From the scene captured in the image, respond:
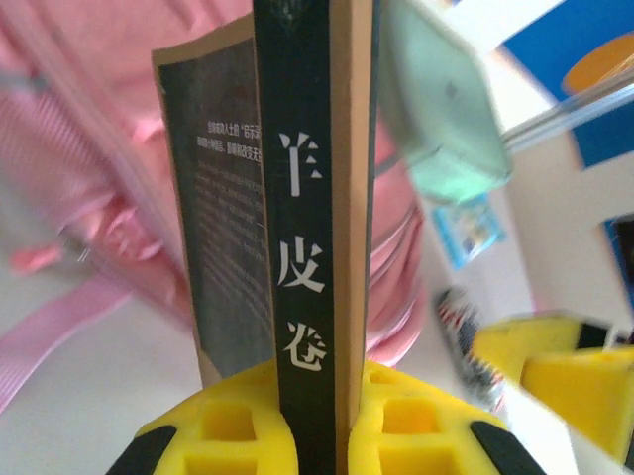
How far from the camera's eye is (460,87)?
1.862 ft

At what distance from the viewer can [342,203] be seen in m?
0.056

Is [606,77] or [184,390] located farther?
[606,77]

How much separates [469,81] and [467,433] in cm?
63.5

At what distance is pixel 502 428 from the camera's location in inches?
2.42

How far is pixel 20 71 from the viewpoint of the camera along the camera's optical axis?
22.1 cm

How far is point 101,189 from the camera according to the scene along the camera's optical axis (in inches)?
9.78

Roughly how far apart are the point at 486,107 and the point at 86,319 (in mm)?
606

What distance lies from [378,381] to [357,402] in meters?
0.015

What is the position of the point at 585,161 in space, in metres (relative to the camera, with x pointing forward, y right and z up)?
(0.766, 0.533, 0.149)

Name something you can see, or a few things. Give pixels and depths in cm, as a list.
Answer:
- pink bag (80, 178): 24.0 cm

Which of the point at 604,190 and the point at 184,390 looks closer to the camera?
the point at 184,390

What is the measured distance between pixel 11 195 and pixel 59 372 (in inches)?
4.42

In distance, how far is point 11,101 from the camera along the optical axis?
216 millimetres

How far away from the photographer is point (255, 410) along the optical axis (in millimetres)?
70

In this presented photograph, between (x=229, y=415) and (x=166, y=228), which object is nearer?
(x=229, y=415)

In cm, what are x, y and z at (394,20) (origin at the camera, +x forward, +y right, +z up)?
(49.2, 9.8, 27.6)

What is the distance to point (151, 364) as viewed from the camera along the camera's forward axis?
265mm
